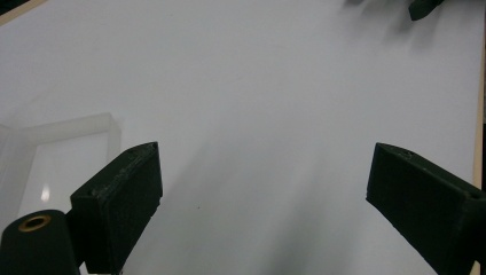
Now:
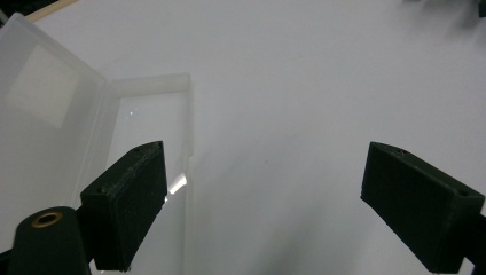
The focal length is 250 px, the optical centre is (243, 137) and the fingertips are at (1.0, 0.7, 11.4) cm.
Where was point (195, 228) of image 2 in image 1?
out of view
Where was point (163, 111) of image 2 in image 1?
[85, 155]
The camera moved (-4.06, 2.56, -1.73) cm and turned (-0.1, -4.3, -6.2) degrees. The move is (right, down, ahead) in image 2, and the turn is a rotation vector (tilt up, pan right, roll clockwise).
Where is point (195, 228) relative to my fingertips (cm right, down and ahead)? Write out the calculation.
Match in image 1: out of view, so can't triangulate
Estimated depth ≈ 16.8 cm
Right of the camera = (x − centre x) × depth ÷ focal length = (195 − 243) × 16.8 ÷ 250 = -3.2 cm
Down from the camera = (y − centre y) × depth ÷ focal length = (228 − 137) × 16.8 ÷ 250 = 6.1 cm
From the fingertips = (right, down, depth) − fingertips = (-3.2, 6.1, 16.8) − (1.0, 0.7, 11.4) = (-4.2, 5.4, 5.4) cm
Is that point where the fingertips would close? no
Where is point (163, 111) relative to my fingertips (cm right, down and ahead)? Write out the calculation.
Match in image 1: (85, 155)
Lens distortion: small
Corrected for the turn = (85, 155) rotated by (0.1, 4.3, 6.2) degrees = (109, 138)
Parallax in x = 109 − 163 = -54 px
Pixels from centre = 109 − 243 = -134 px
Depth = (focal length × move right − pixels from centre × move ahead) ÷ parallax = (250 × (-4.06) − (-134) × (-1.73)) ÷ (-54) = (-1015 − 231.82) ÷ (-54) = -1246.82 ÷ (-54) = 23.1 cm
Right of the camera = (x − centre x) × depth ÷ focal length = (163 − 243) × 23.1 ÷ 250 = -7.4 cm
Down from the camera = (y − centre y) × depth ÷ focal length = (111 − 137) × 23.1 ÷ 250 = -2.4 cm
From the fingertips = (right, down, depth) − fingertips = (-7.4, -2.4, 23.1) − (1.0, 0.7, 11.4) = (-8.4, -3.1, 11.7) cm
Is that point where the fingertips would close? no
